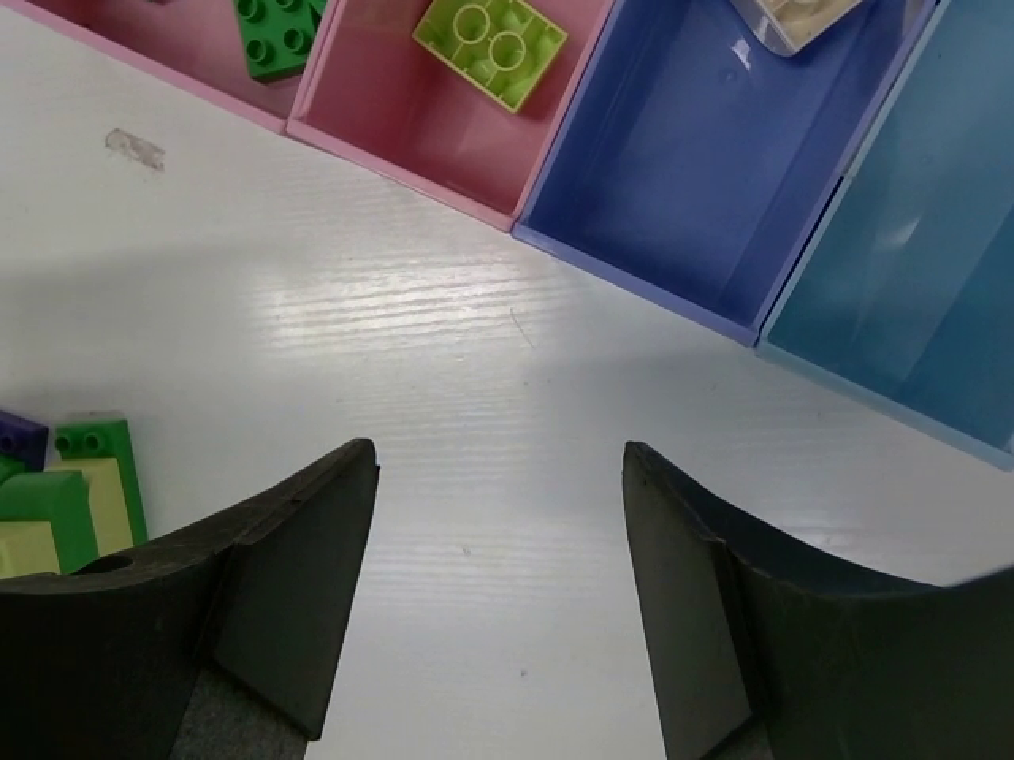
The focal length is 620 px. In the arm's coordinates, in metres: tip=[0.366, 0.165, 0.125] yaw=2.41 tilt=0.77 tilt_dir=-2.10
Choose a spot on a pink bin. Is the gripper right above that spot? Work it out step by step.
Pink bin: at (382, 103)
Going straight down, the gripper lands at: (561, 390)
Gap right in the image: about -0.059 m
Gap up in the image: about 0.106 m
Image right, in the arm's axes = (cos(yaw), sin(yaw)) = (cos(2.41), sin(2.41)) = (-0.744, 0.668)
Image up, in the arm's axes = (-sin(yaw), cos(yaw)) = (-0.668, -0.744)
Move = gap right * image right + gap up * image up = -0.059 * (-0.744, 0.668) + 0.106 * (-0.668, -0.744) = (-0.027, -0.118) m
Target = tip + move = (0.366, 0.165) + (-0.027, -0.118) = (0.339, 0.047) m
Length of the move = sqrt((-0.027)^2 + (-0.118)^2) = 0.121 m
Lined up (within 0.02 m)? 0.121 >= 0.02, so no
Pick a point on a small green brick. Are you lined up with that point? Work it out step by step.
Small green brick: at (100, 439)
Going straight down, the gripper lands at: (561, 390)
Gap right in the image: about -0.210 m
Gap up in the image: about -0.026 m
Image right, in the arm's axes = (cos(yaw), sin(yaw)) = (cos(2.41), sin(2.41)) = (-0.744, 0.668)
Image up, in the arm's axes = (-sin(yaw), cos(yaw)) = (-0.668, -0.744)
Move = gap right * image right + gap up * image up = -0.210 * (-0.744, 0.668) + (-0.026) * (-0.668, -0.744) = (0.174, -0.121) m
Target = tip + move = (0.366, 0.165) + (0.174, -0.121) = (0.540, 0.044) m
Length of the move = sqrt(0.174^2 + (-0.121)^2) = 0.212 m
Lined up (within 0.02 m)? 0.212 >= 0.02, so no
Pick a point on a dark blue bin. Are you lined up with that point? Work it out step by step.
Dark blue bin: at (702, 151)
Going straight down, the gripper lands at: (561, 390)
Gap right in the image: about 0.053 m
Gap up in the image: about 0.092 m
Image right, in the arm's axes = (cos(yaw), sin(yaw)) = (cos(2.41), sin(2.41)) = (-0.744, 0.668)
Image up, in the arm's axes = (-sin(yaw), cos(yaw)) = (-0.668, -0.744)
Move = gap right * image right + gap up * image up = 0.053 * (-0.744, 0.668) + 0.092 * (-0.668, -0.744) = (-0.101, -0.033) m
Target = tip + move = (0.366, 0.165) + (-0.101, -0.033) = (0.265, 0.132) m
Length of the move = sqrt((-0.101)^2 + (-0.033)^2) = 0.106 m
Lined up (within 0.02 m)? 0.106 >= 0.02, so no
